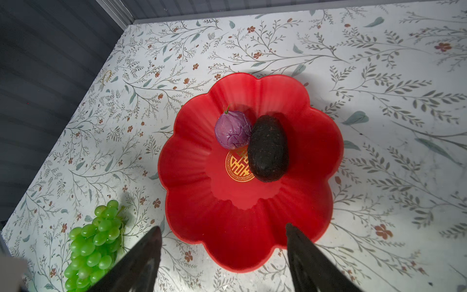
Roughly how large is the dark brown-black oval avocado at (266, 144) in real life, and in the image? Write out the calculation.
Real span ≈ 8.6 cm
Endpoints: (264, 115), (270, 181)
Apparent span = √((270 − 264)² + (181 − 115)²) = 66 px
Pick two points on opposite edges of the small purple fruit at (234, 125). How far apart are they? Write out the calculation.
Real span ≈ 5.5 cm
Endpoints: (227, 148), (239, 111)
Apparent span = √((239 − 227)² + (148 − 111)²) = 39 px
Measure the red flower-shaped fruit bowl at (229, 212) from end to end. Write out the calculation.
Real span ≈ 24.0 cm
Endpoints: (160, 155), (329, 186)
Apparent span = √((329 − 160)² + (186 − 155)²) = 172 px
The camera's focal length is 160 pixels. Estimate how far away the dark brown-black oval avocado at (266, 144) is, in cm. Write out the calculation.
Depth = focal length × real span ÷ apparent span = 160 × 8.6 ÷ 66 = 20.8 cm
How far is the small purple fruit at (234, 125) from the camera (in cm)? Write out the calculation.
Depth = focal length × real span ÷ apparent span = 160 × 5.5 ÷ 39 = 22.6 cm
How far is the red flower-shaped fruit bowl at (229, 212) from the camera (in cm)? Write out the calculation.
Depth = focal length × real span ÷ apparent span = 160 × 24.0 ÷ 172 = 22.3 cm
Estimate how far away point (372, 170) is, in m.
0.20
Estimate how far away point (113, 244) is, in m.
0.29
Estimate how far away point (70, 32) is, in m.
0.51
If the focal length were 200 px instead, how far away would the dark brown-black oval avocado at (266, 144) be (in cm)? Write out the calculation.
Depth = focal length × real span ÷ apparent span = 200 × 8.6 ÷ 66 = 26.1 cm
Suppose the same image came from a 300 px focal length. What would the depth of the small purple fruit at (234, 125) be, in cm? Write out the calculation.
Depth = focal length × real span ÷ apparent span = 300 × 5.5 ÷ 39 = 42.3 cm
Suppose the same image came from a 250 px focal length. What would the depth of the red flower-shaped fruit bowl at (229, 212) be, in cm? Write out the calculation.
Depth = focal length × real span ÷ apparent span = 250 × 24.0 ÷ 172 = 34.9 cm
